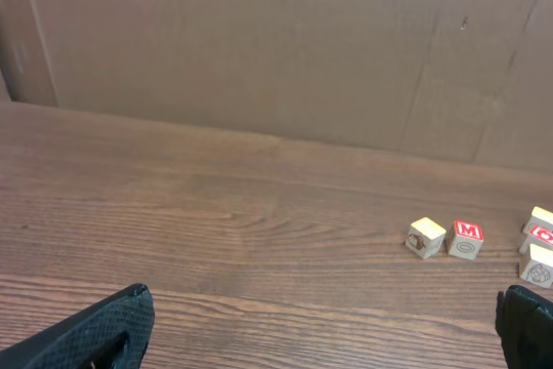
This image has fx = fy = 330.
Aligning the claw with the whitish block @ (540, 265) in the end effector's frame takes 23.3 cm to the right and 16.0 cm down.
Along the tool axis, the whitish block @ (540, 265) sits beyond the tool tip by 20.7 cm.
